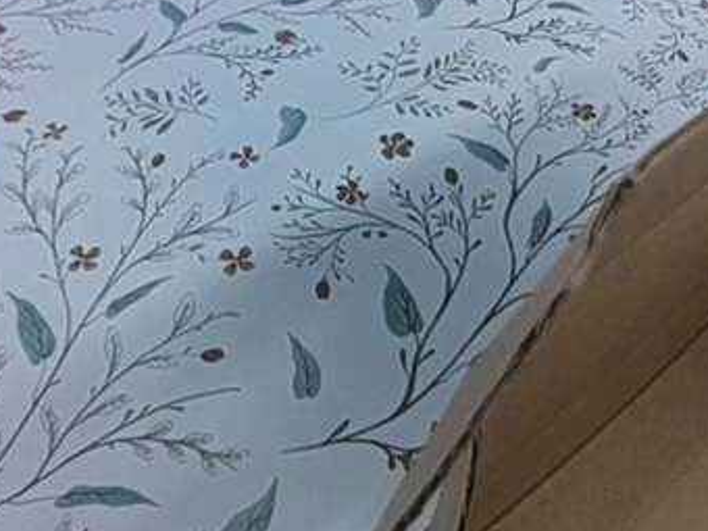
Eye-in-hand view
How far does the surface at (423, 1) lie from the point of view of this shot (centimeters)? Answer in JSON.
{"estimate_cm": 39}
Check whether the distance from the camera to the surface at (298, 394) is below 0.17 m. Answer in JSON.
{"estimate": false}
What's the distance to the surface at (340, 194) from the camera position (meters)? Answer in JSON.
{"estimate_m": 0.30}
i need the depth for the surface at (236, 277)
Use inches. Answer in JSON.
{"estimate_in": 11}
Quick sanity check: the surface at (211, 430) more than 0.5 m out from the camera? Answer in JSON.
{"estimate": false}
